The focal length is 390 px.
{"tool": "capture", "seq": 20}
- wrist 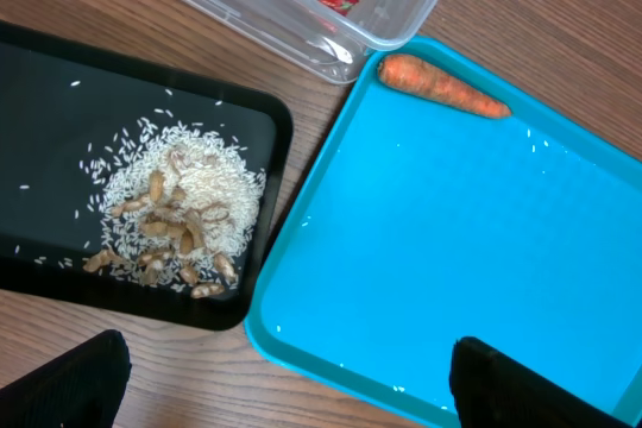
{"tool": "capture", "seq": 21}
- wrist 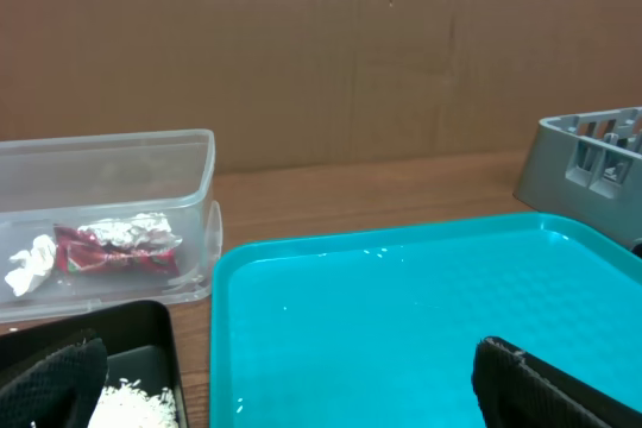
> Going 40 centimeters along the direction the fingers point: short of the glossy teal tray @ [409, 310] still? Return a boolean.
False
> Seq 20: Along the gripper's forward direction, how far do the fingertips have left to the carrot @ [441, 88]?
24.7 centimeters
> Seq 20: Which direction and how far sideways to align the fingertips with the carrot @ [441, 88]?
11.9 centimeters right
